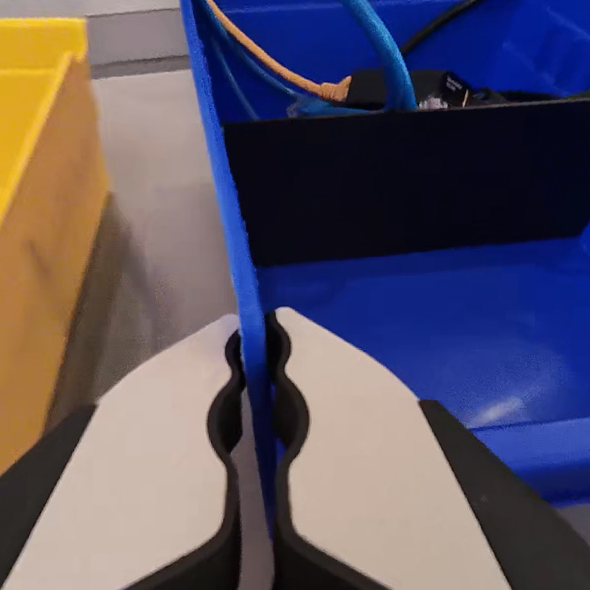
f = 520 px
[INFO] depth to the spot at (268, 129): 21.6 cm
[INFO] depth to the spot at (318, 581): 6.5 cm
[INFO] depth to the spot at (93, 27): 52.2 cm
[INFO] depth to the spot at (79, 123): 29.1 cm
